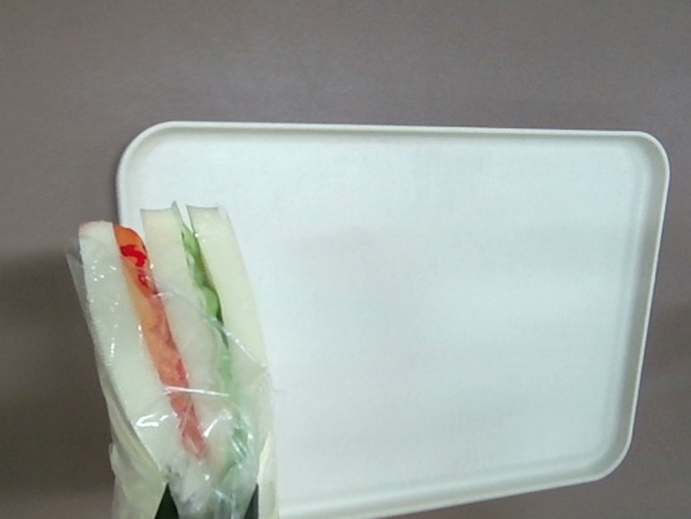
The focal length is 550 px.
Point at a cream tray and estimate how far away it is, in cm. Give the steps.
Position in the image: (456, 315)
Edge pixels: (385, 517), (393, 126)
Apparent size = √((393 - 385)² + (517 - 126)²) = 391 px
Real size ≈ 27.4 cm
Distance = focal length × real size / apparent size = 550 × 27.4 / 391 = 38.5 cm
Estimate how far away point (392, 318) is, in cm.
37.4
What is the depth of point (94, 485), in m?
0.349
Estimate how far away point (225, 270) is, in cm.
17.1
